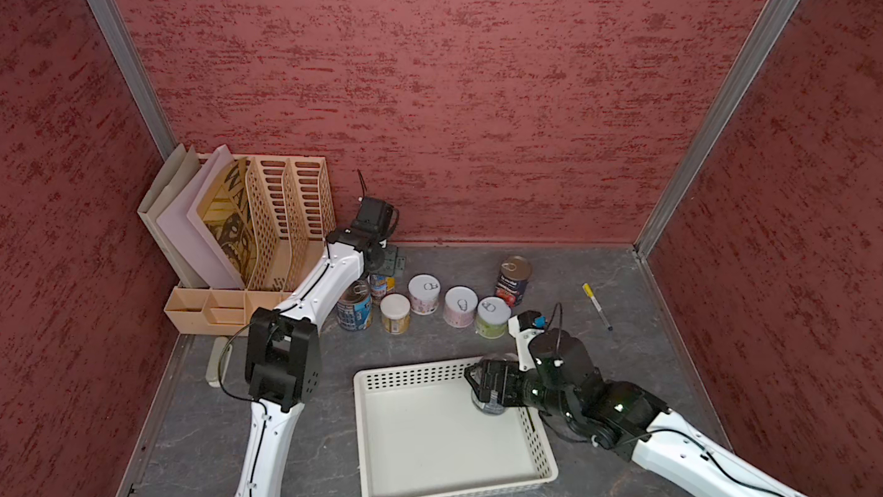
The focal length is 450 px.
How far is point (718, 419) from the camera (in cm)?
97.7
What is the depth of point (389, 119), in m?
0.98
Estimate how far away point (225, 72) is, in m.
0.90
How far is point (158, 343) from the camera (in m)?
1.01
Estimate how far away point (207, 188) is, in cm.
93.0
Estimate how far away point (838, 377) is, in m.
0.71
